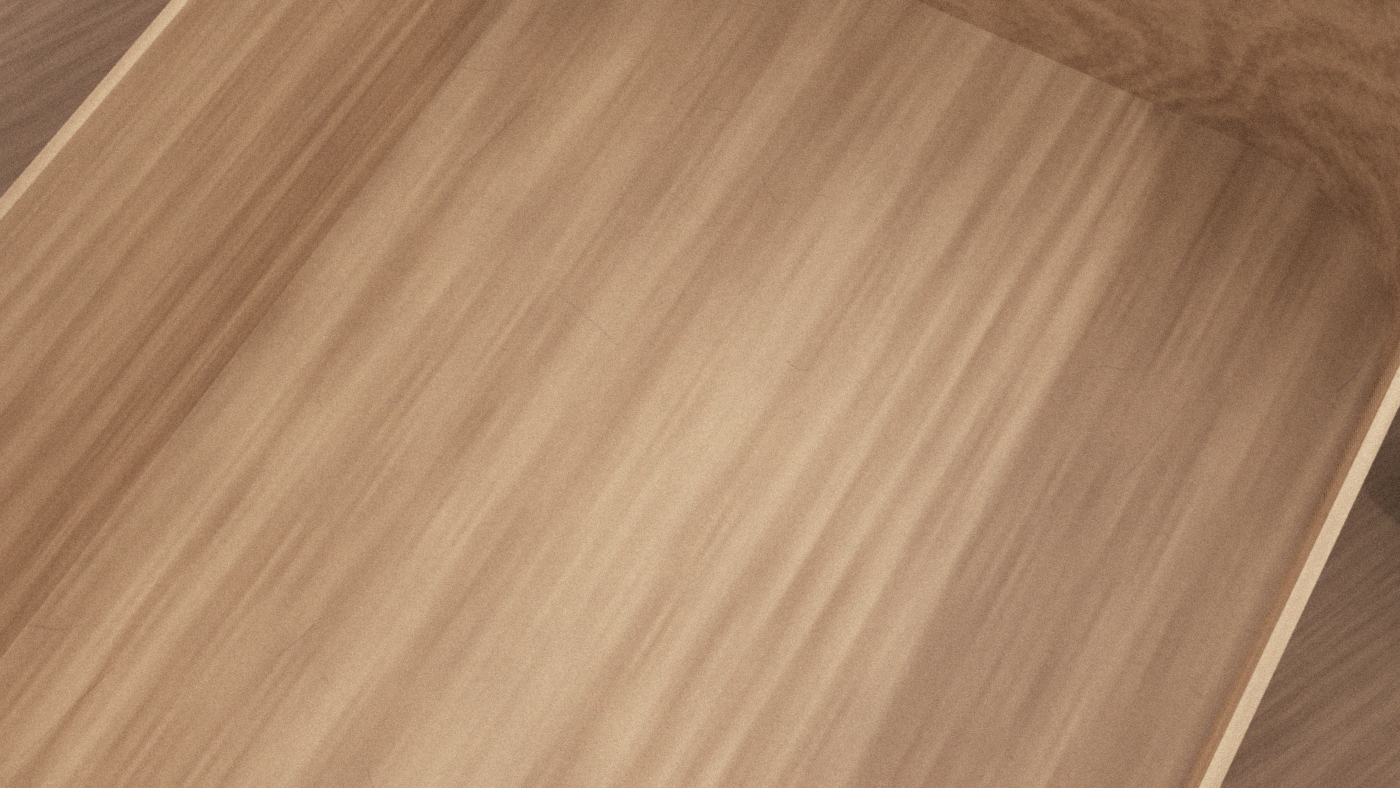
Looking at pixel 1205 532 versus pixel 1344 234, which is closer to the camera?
pixel 1205 532

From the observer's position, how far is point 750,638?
1.245 ft

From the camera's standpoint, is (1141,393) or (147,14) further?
(147,14)

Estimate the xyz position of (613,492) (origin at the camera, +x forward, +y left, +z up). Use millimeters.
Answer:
(392, 14, -16)

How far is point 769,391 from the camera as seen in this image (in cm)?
40.2

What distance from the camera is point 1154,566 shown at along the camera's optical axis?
38.7 cm

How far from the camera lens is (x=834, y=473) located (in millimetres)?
395

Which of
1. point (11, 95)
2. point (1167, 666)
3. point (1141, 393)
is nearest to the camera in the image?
point (1167, 666)

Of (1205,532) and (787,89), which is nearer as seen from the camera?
(1205,532)

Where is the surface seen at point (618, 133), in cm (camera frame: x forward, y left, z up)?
(42.9, 1.5, 4.7)

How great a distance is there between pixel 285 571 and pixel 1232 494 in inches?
6.11

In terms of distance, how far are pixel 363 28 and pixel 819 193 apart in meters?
0.086

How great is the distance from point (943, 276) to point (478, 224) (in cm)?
8.2

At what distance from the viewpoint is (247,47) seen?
359 millimetres

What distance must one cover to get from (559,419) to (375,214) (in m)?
0.053

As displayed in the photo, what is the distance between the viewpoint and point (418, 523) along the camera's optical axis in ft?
1.275

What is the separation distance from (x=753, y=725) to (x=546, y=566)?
4.3 centimetres

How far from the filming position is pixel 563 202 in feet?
1.381

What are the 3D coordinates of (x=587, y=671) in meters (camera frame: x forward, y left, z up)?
(0.376, 0.018, -0.044)

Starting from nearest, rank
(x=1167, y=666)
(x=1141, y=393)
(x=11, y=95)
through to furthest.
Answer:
(x=1167, y=666), (x=1141, y=393), (x=11, y=95)

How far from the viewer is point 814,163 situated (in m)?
0.426

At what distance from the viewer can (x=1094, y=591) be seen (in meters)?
0.385

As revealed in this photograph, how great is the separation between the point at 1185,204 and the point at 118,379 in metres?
0.187
